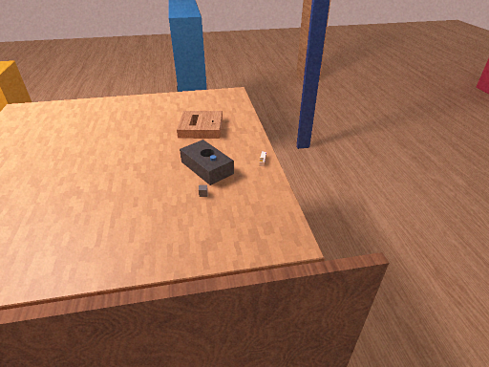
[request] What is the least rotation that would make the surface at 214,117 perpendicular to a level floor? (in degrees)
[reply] around 90 degrees
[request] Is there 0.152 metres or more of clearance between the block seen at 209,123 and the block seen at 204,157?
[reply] no
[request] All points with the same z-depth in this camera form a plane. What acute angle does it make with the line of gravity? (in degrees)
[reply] around 38 degrees
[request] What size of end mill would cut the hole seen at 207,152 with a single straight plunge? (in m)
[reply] around 0.041 metres
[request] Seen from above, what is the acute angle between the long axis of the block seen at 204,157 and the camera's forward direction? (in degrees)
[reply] around 40 degrees
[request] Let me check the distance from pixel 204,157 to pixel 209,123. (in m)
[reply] around 0.223 metres
